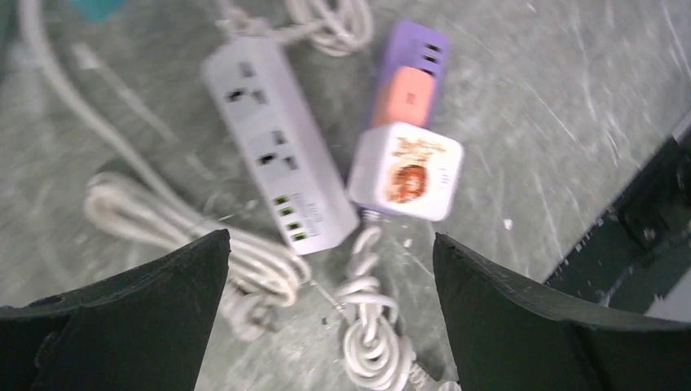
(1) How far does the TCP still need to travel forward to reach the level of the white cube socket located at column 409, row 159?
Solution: 8 centimetres
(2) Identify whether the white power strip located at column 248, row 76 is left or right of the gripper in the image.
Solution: left
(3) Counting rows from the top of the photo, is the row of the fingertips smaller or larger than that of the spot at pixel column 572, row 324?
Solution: smaller
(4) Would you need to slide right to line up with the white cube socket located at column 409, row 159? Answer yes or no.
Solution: yes
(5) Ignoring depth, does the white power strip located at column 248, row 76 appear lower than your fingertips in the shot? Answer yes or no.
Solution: no
